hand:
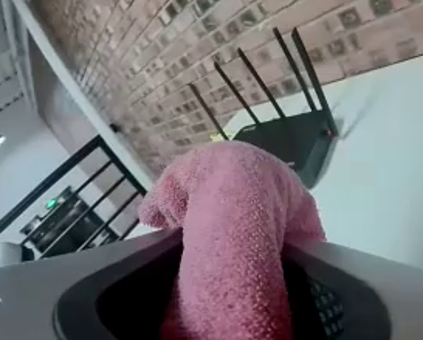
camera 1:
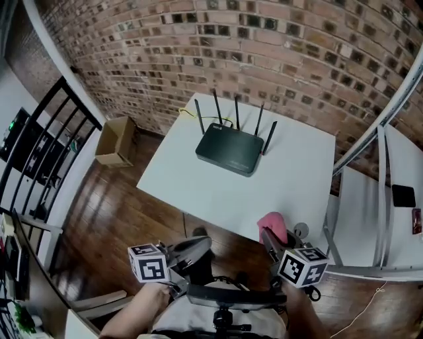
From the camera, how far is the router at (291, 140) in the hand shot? Roughly 42.9 centimetres.
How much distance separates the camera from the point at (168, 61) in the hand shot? That's 95.0 centimetres.
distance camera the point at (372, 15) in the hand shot 38.8 centimetres or so.
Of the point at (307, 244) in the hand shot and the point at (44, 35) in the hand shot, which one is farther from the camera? The point at (44, 35) in the hand shot, by depth.
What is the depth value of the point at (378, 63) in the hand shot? 46.3 centimetres or so.
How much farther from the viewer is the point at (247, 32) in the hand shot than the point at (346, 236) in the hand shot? 34.5 centimetres behind.
